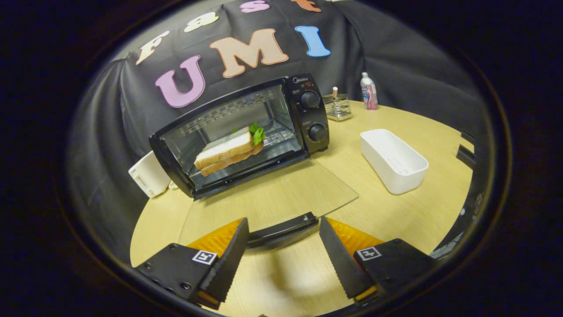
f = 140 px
How far back from the lens is pixel (254, 160)? No need to be exact.
Answer: 0.32 m
What's the distance to pixel (175, 142) from the camera position? No need to be exact.
Answer: 0.24 m
Report the depth value at pixel (264, 167). No need to be exact.
Answer: 0.31 m
Which one is closer up, pixel (323, 141) or pixel (162, 138)?
Answer: pixel (162, 138)
